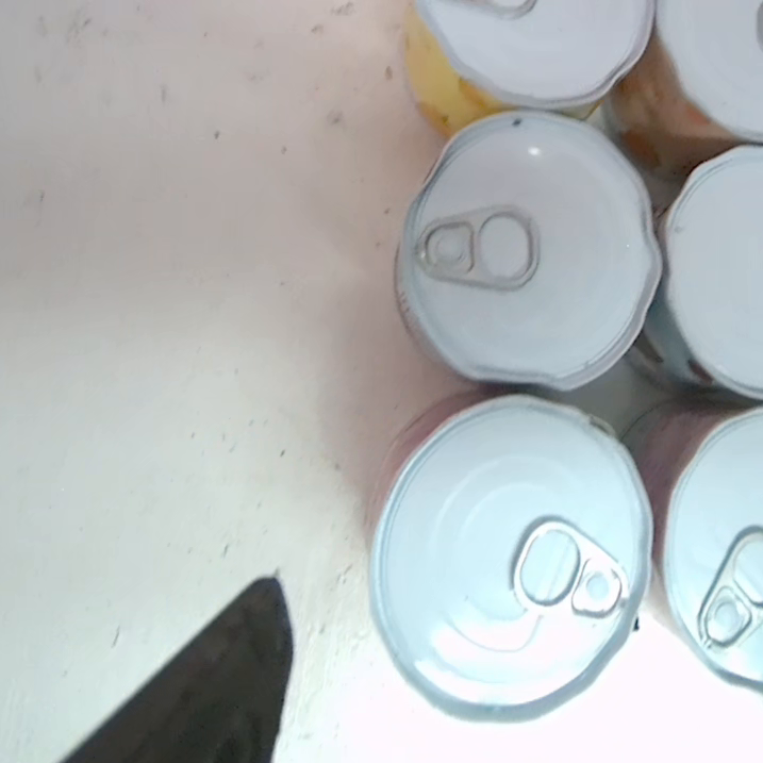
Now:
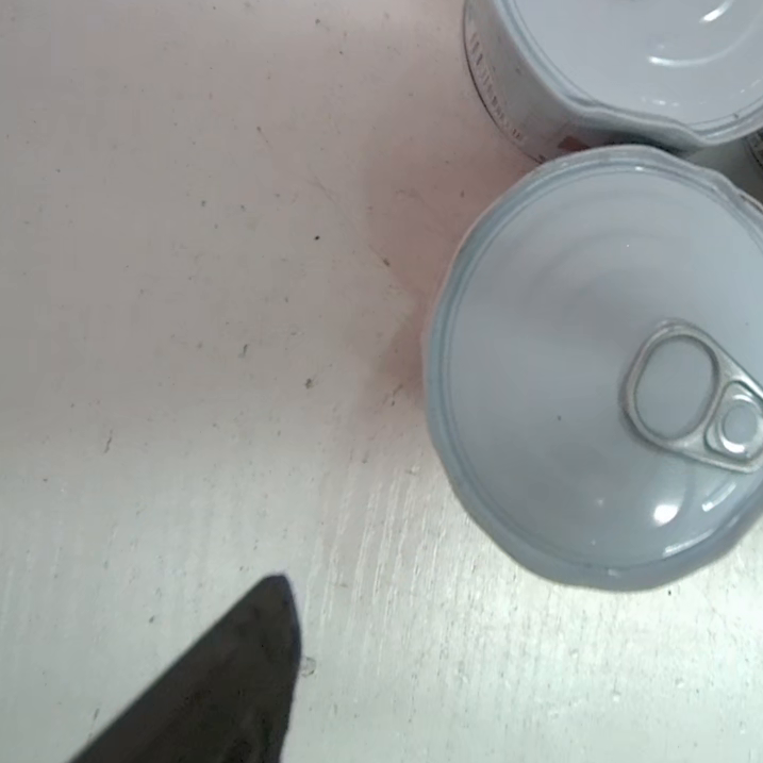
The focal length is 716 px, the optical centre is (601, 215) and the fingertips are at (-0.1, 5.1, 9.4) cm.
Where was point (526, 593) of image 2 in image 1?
[445, 734]
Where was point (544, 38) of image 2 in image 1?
[449, 326]
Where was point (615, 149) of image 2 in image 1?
[501, 399]
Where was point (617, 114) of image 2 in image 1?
[502, 375]
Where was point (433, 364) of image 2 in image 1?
[374, 564]
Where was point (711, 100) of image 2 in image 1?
[568, 355]
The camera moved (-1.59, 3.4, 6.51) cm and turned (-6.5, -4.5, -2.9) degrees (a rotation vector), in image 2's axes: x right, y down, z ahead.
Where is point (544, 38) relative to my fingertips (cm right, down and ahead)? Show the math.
In image 1: (449, 326)
Lens distortion: small, but non-square pixels can throw off triangulation
Depth by eye ≈ 13.2 cm
Right of the camera ≈ -1.1 cm
Down from the camera ≈ -3.1 cm
Offset = (right, down, depth) − fingertips = (-1.1, -3.1, 13.2) − (-0.1, 5.1, 9.4) = (-1.0, -8.2, 3.8) cm
If I closed now, would that point be between the fingertips? no
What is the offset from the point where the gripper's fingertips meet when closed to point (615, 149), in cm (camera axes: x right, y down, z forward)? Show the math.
In image 1: (501, 399)
Lens distortion: small, but non-square pixels can throw off triangulation
Depth by eye ≈ 13.2 cm
Right of the camera = (x − centre x) × depth / focal length = (615 − 601) × 13.2 / 716 = 0.3 cm
Down from the camera = (y − centre y) × depth / focal length = (149 − 215) × 13.2 / 716 = -1.2 cm
Offset = (right, down, depth) − fingertips = (0.3, -1.2, 13.2) − (-0.1, 5.1, 9.4) = (0.4, -6.3, 3.8) cm
If I closed now, would that point be between the fingertips? no
